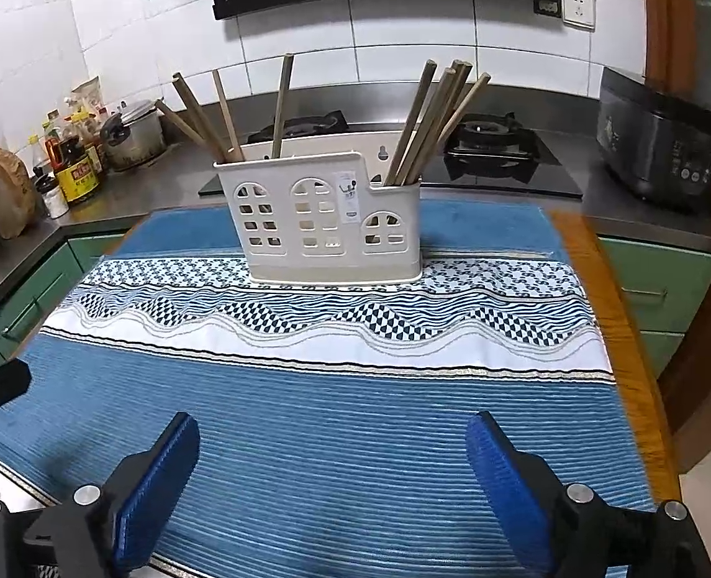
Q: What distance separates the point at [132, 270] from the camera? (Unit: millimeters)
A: 485 millimetres
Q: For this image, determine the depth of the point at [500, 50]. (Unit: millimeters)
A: 831 millimetres
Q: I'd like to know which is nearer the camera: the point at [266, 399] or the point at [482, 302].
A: The point at [266, 399]
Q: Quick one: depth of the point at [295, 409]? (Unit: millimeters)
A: 286 millimetres
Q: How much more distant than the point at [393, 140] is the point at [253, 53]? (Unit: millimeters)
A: 587 millimetres
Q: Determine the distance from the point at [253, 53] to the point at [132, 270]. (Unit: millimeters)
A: 813 millimetres
